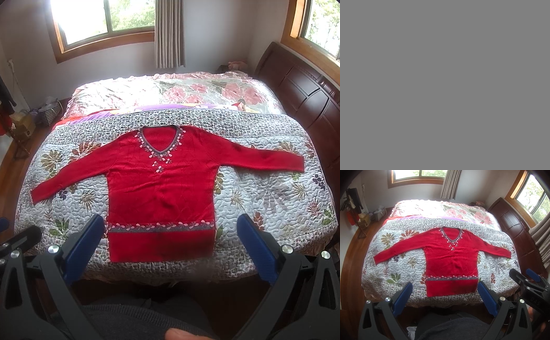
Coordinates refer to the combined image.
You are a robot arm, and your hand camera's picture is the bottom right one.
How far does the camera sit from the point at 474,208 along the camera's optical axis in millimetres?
1328

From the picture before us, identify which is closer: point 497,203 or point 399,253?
point 399,253

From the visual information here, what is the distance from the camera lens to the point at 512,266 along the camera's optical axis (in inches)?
23.65

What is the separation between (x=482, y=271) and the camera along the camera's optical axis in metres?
0.58

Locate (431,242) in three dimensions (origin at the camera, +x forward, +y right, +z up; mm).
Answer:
(613, -107, 129)

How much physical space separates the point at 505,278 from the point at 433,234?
2.439 feet

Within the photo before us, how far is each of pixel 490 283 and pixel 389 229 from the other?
40.52 inches

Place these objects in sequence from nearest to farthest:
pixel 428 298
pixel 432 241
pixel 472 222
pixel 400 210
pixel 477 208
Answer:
pixel 428 298 < pixel 432 241 < pixel 472 222 < pixel 400 210 < pixel 477 208

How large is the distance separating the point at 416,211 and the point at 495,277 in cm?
135.1

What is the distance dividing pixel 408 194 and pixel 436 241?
1847 millimetres

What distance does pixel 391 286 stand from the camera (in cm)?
44.6

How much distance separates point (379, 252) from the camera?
49.0 centimetres

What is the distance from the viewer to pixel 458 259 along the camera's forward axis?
58.3 centimetres

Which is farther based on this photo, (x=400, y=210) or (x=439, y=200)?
(x=439, y=200)

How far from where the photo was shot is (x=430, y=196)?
1526mm

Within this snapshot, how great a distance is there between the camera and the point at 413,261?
536 millimetres

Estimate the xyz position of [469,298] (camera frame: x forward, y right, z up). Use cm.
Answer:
(54.7, 18.4, -30.7)
